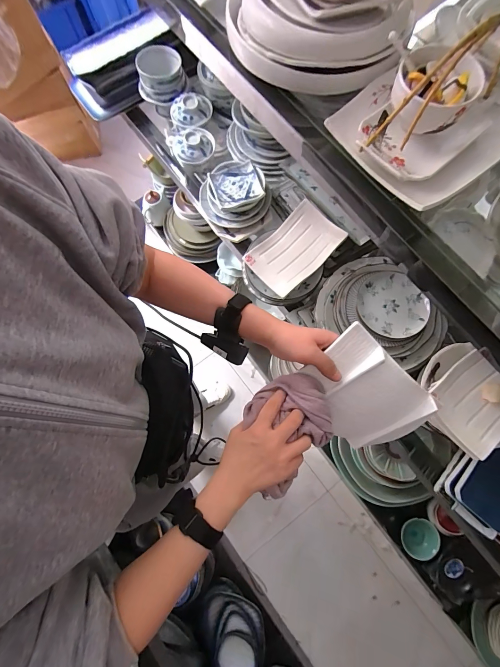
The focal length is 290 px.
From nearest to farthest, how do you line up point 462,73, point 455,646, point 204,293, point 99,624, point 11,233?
point 11,233, point 99,624, point 204,293, point 462,73, point 455,646

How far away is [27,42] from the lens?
4.639ft

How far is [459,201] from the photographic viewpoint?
2.688 ft

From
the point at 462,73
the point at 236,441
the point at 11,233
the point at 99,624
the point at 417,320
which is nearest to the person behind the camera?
the point at 11,233

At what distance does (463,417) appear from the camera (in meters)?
0.538

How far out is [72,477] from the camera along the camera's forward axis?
8.46 inches

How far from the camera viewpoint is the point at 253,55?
0.561 metres

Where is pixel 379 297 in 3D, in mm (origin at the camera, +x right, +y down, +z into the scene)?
(280, -72, 650)

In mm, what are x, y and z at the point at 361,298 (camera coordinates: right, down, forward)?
(232, -68, 628)

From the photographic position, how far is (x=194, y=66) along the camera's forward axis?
104.4 centimetres

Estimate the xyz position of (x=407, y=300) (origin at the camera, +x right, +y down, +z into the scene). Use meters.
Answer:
(0.335, -0.065, 0.640)

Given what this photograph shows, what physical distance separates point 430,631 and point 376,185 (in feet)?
5.366

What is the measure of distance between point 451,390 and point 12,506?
66.0 centimetres

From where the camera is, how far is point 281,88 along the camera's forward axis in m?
0.571

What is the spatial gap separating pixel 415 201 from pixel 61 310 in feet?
1.598

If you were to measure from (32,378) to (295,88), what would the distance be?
62.6cm

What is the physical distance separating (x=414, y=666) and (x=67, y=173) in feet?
5.980

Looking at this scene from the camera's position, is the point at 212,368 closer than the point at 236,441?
No

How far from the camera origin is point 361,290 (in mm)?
636

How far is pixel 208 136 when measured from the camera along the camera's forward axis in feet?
3.103

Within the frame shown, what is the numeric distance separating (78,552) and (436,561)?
1.329 metres

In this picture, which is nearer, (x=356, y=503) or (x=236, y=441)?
(x=236, y=441)

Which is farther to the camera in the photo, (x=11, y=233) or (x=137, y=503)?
(x=137, y=503)
